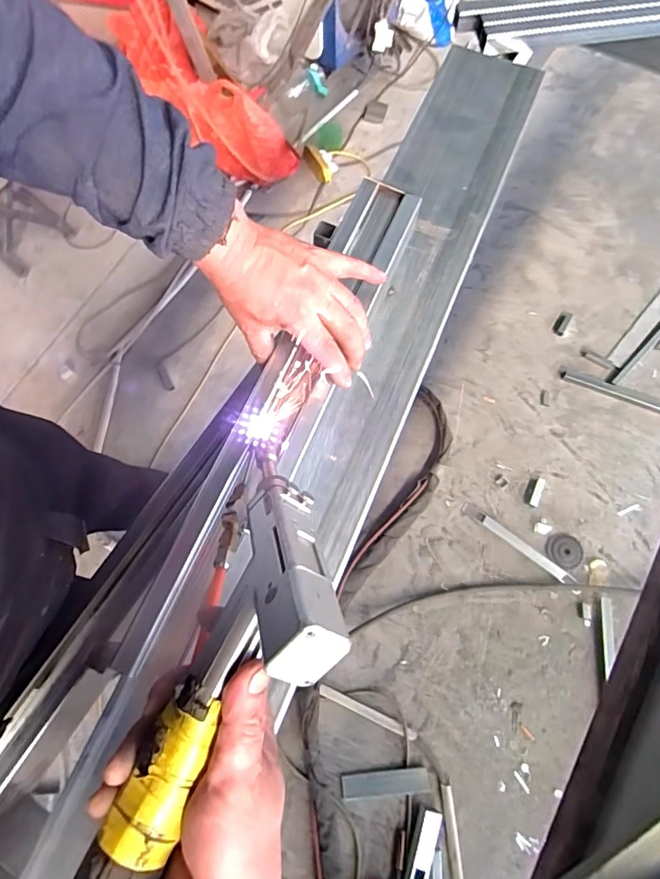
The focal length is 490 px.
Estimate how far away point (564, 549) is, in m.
1.318
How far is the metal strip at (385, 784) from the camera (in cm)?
116.5
